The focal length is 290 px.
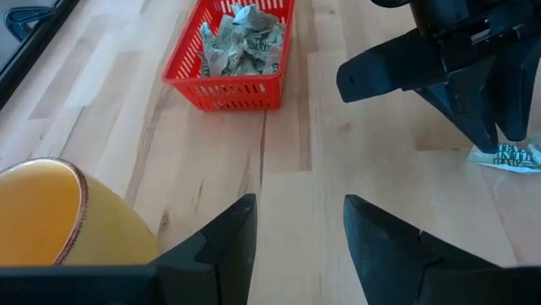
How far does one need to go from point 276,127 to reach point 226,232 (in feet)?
0.689

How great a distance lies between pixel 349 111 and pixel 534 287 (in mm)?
246

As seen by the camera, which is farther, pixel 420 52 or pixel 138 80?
pixel 138 80

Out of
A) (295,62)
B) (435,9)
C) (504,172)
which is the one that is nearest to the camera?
(435,9)

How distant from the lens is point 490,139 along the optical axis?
0.198 meters

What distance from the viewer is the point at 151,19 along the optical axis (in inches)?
17.14

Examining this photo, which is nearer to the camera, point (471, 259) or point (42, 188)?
point (471, 259)

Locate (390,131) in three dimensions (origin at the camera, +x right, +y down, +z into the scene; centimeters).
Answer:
(10.6, -1.8, 25.1)

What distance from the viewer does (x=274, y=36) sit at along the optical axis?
31.1 centimetres

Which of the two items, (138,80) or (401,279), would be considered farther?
(138,80)

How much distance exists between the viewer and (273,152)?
0.861 feet

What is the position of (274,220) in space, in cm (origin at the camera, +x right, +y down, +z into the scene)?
(0.3, 5.4, 22.6)

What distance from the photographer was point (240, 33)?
0.305 meters

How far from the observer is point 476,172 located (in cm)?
21.7

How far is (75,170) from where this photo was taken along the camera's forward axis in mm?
157

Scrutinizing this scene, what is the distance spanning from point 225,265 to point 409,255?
4.1cm

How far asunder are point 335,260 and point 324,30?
0.878 ft

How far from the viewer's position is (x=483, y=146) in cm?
20.4

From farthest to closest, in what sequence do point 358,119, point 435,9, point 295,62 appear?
point 295,62 → point 358,119 → point 435,9

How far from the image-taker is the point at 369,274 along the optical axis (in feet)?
0.272

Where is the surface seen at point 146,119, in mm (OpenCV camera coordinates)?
(-137, -36, 317)

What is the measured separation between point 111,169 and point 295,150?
7.31 inches

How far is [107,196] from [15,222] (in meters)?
0.064
